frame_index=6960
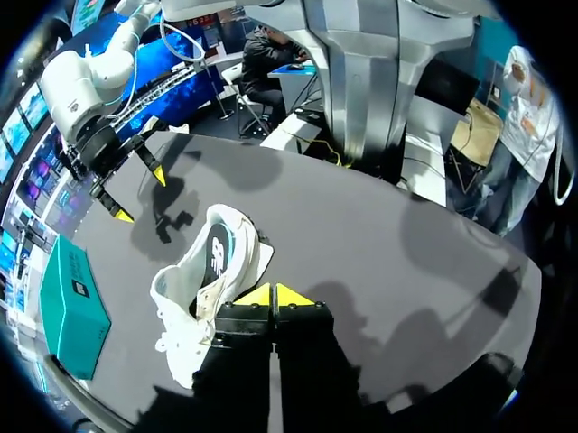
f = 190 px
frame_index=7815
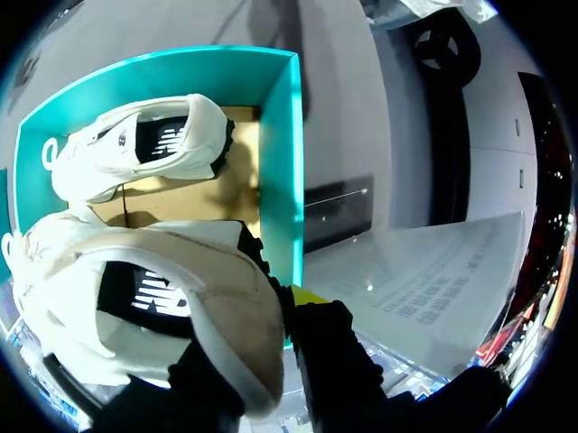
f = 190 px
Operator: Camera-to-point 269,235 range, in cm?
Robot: 22.9
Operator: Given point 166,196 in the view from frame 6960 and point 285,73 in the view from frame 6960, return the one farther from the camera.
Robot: point 285,73 in the view from frame 6960
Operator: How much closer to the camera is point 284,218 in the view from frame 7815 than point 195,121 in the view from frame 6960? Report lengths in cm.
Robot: 220.3
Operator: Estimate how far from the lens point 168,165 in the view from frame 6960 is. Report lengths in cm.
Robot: 52.7
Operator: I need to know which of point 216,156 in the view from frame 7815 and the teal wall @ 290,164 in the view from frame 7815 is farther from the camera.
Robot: point 216,156 in the view from frame 7815
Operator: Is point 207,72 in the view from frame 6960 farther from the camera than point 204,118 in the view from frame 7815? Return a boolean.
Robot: True
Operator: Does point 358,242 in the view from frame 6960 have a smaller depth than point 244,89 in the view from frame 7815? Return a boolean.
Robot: False
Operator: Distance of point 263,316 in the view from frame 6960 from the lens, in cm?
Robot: 7.9
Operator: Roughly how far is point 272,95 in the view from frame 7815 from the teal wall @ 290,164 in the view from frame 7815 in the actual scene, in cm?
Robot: 9.8
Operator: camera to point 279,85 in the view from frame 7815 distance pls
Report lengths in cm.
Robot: 15.5
